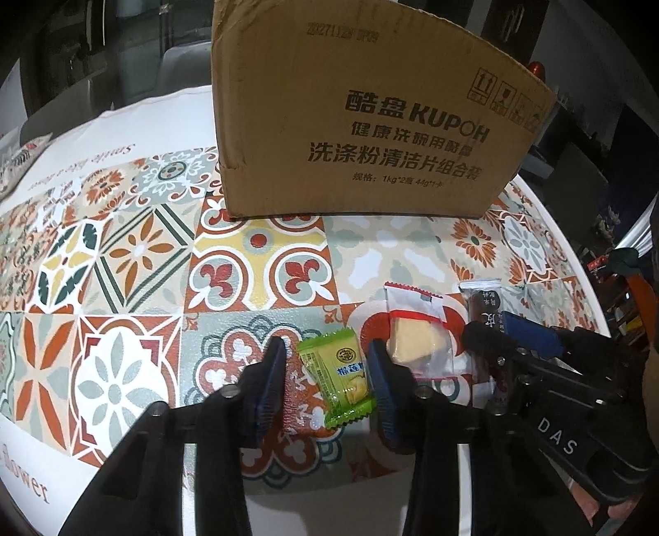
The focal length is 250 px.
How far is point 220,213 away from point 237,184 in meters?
0.04

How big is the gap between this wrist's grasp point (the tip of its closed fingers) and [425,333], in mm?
56

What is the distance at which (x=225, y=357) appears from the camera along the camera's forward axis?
4.73 inches

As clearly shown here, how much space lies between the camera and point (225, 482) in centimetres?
4.1

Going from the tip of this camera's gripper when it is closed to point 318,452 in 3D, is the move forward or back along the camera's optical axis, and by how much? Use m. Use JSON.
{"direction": "back", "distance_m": 0.029}

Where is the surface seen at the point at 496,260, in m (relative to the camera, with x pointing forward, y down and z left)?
(0.191, -0.018, -0.154)

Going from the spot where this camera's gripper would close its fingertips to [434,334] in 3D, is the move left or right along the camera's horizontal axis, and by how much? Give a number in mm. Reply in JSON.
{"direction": "right", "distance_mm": 61}

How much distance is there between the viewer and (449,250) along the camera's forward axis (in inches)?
7.34

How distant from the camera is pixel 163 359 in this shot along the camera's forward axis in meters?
0.11

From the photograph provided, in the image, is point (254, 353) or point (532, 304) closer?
point (254, 353)

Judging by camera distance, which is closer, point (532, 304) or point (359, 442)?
point (359, 442)

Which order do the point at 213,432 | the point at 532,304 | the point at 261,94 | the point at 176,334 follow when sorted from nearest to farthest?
the point at 213,432, the point at 261,94, the point at 176,334, the point at 532,304

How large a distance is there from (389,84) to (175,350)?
180 millimetres

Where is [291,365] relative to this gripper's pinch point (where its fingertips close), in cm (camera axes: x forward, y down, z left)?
(-0.7, 0.8, 1.7)

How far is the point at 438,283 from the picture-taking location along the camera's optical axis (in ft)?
0.55

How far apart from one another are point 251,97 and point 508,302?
0.741ft

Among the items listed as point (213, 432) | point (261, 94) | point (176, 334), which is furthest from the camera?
point (176, 334)

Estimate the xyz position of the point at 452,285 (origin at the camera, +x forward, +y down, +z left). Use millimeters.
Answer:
(167, 4, -91)

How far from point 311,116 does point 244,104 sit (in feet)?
0.12

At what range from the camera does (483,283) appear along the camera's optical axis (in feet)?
0.55

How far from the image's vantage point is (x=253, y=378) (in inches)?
3.44

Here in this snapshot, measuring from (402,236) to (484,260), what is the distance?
3.20 inches

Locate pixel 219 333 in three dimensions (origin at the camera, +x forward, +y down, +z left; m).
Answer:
(0.126, 0.029, 0.058)

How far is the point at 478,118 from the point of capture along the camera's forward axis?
11.6cm

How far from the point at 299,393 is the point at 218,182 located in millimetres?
177

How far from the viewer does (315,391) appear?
11.8 cm
